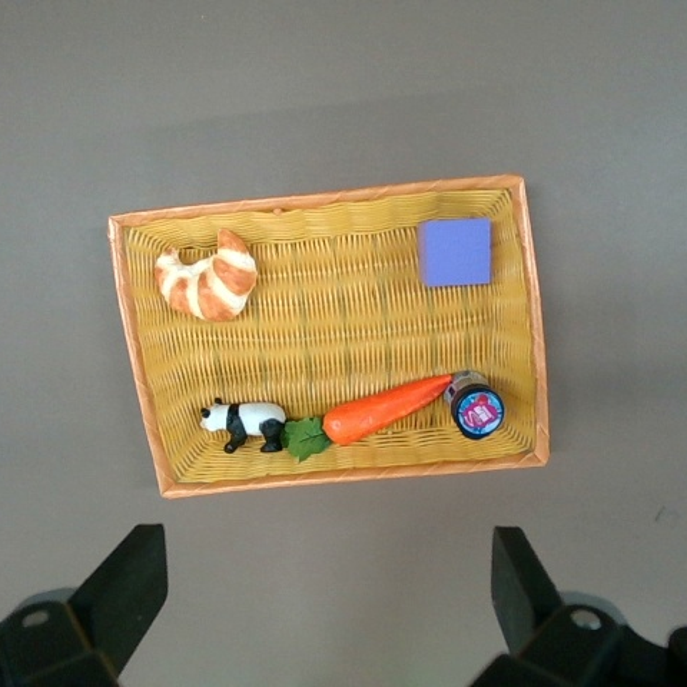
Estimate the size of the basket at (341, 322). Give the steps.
Physical size ≈ 39.6 cm
Edges: (131, 354), (540, 318)
Size in the image = √((540 - 131)² + (354 - 318)²) = 411 px
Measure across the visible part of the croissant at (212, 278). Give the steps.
Physical size ≈ 9.6 cm
Edges: (163, 297), (253, 264)
Size in the image = √((253 - 163)² + (297 - 264)²) = 96 px
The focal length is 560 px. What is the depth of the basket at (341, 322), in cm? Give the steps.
Depth = focal length × physical size / size in the image = 560 × 39.6 / 411 = 54.0 cm
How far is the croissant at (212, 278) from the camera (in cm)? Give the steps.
Depth = focal length × physical size / size in the image = 560 × 9.6 / 96 = 56.0 cm
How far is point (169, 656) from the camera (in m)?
0.658
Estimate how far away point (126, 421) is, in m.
0.615
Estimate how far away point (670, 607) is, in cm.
64.1
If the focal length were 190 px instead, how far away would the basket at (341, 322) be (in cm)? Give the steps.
Depth = focal length × physical size / size in the image = 190 × 39.6 / 411 = 18.3 cm
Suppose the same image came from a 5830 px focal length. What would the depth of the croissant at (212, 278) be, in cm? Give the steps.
Depth = focal length × physical size / size in the image = 5830 × 9.6 / 96 = 583.0 cm
